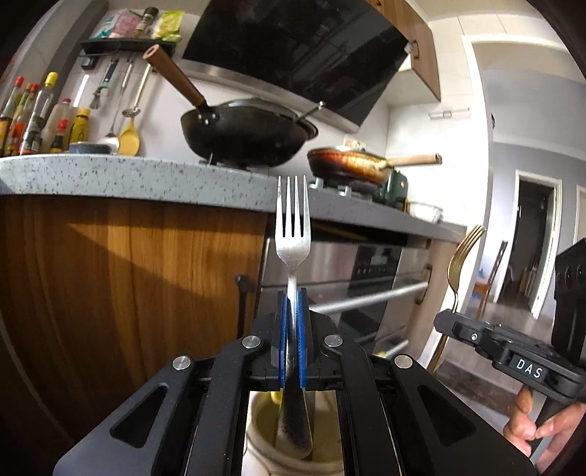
Q1. Estimate the distance between the camera and the grey stone counter at (128,176).
A1. 183 mm

Q2. What's the camera depth reading for the black wok at (248,131)?
A2. 439 mm

Q3. the depth at the frying pan at (347,165)?
A3. 666 mm

